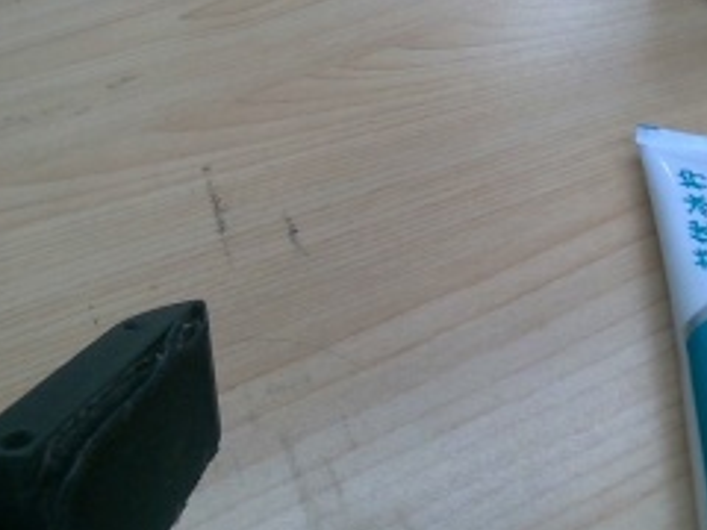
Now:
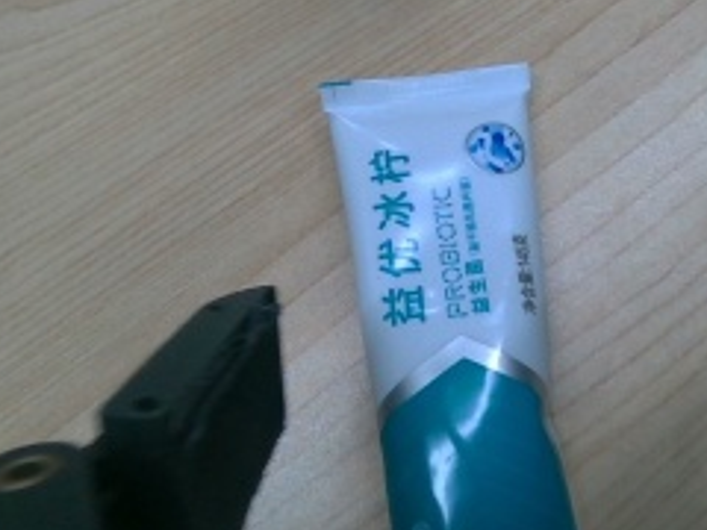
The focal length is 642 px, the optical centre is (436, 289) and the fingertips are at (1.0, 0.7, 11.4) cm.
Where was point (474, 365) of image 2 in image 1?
out of view
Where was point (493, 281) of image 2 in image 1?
out of view
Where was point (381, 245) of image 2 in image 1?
[690, 222]
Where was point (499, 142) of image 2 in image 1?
out of view
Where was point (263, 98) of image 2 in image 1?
[577, 132]
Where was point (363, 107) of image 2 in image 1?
[667, 144]
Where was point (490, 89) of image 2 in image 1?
out of view
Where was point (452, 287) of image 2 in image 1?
out of view
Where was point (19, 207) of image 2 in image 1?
[387, 164]
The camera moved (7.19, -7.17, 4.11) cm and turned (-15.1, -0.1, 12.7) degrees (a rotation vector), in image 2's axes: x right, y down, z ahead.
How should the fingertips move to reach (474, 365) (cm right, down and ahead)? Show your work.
In image 1: out of view, so can't triangulate
Estimated depth ≈ 11.7 cm
Right of the camera = (x - centre x) * depth / focal length = (474 - 436) * 11.7 / 642 = 0.7 cm
Down from the camera = (y - centre y) * depth / focal length = (365 - 289) * 11.7 / 642 = 1.4 cm
From the fingertips = (right, down, depth) - fingertips = (0.7, 1.4, 11.7) - (1.0, 0.7, 11.4) = (-0.3, 0.7, 0.3) cm
Between the fingers? yes
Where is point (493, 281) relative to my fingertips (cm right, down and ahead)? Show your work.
In image 1: out of view, so can't triangulate
Estimated depth ≈ 12.3 cm
Right of the camera = (x - centre x) * depth / focal length = (493 - 436) * 12.3 / 642 = 1.1 cm
Down from the camera = (y - centre y) * depth / focal length = (281 - 289) * 12.3 / 642 = -0.2 cm
From the fingertips = (right, down, depth) - fingertips = (1.1, -0.2, 12.3) - (1.0, 0.7, 11.4) = (0.1, -0.9, 0.9) cm
Between the fingers? maybe
